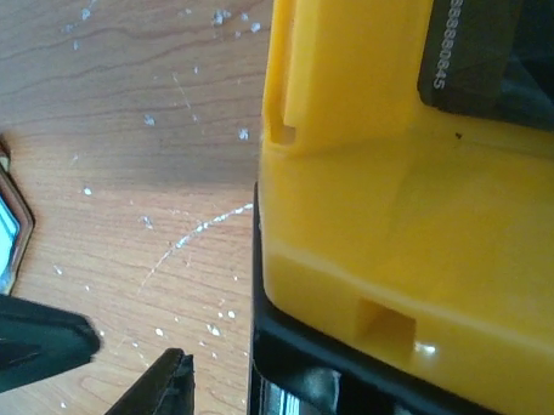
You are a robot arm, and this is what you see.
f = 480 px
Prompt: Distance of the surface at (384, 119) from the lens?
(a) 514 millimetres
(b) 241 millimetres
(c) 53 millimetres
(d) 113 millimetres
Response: (d) 113 millimetres

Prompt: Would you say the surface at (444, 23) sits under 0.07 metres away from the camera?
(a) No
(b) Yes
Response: (a) No

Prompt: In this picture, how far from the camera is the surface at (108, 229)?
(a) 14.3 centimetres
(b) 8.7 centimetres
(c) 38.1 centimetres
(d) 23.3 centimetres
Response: (d) 23.3 centimetres

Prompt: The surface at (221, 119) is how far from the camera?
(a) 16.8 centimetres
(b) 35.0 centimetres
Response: (a) 16.8 centimetres

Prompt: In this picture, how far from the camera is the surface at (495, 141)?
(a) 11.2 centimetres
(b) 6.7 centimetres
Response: (a) 11.2 centimetres

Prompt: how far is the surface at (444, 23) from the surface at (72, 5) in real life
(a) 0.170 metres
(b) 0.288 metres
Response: (a) 0.170 metres

